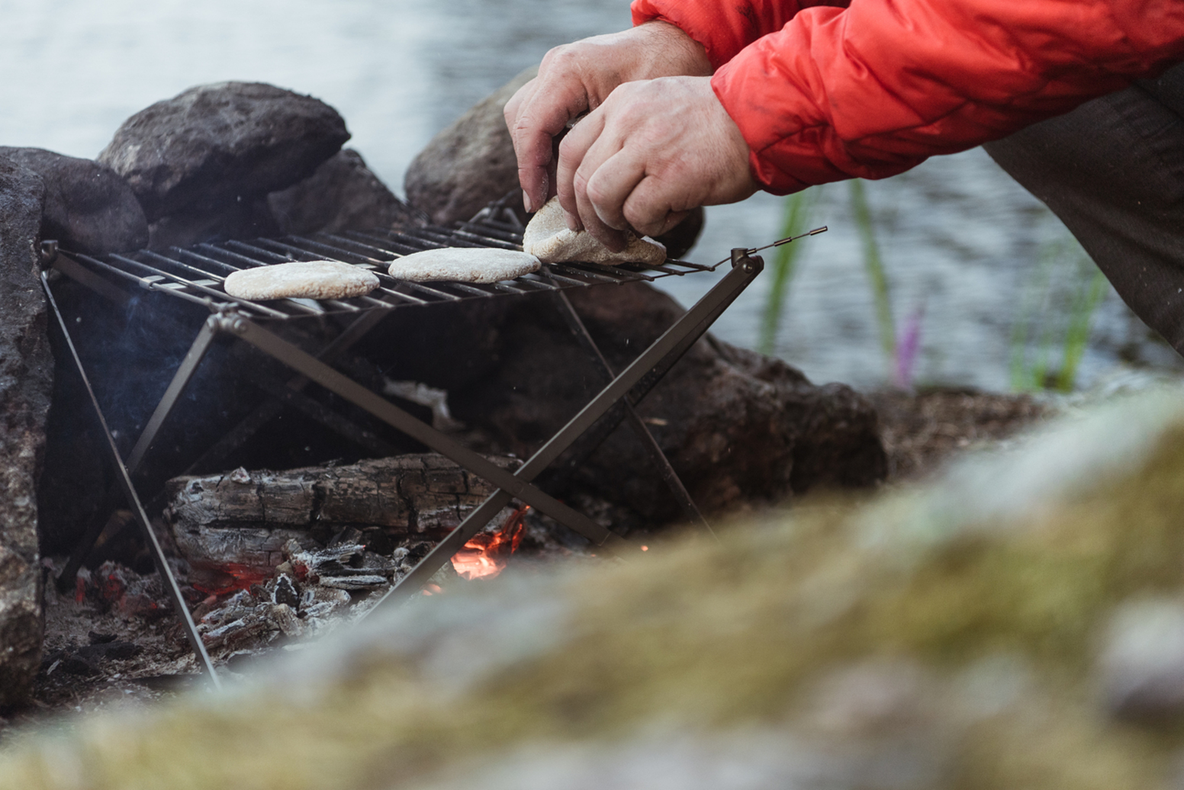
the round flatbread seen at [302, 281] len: 9.3 centimeters
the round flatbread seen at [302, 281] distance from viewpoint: 68.7 centimeters
